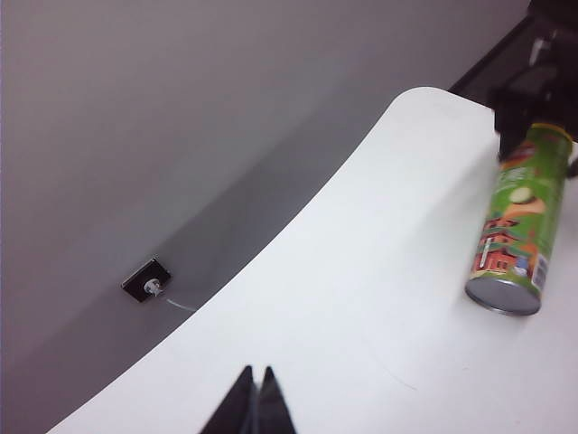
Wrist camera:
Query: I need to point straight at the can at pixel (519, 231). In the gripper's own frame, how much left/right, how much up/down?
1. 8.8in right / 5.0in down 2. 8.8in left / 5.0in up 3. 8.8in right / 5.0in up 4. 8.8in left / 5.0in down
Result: 1. 8.8in right / 5.0in down
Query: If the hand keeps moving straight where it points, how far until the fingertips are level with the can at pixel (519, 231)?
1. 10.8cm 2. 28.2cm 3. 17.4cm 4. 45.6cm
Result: 2. 28.2cm
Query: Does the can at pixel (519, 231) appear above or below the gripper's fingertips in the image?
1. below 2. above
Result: 2. above
